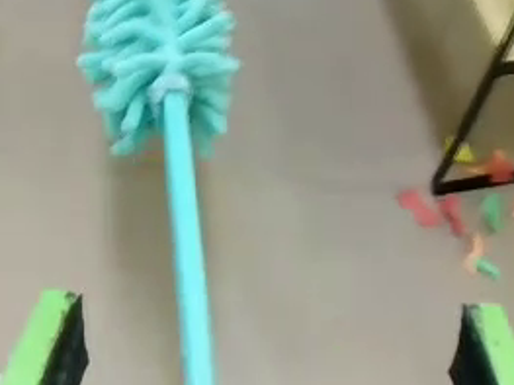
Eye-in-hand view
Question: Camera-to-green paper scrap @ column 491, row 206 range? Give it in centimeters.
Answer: 54.4 cm

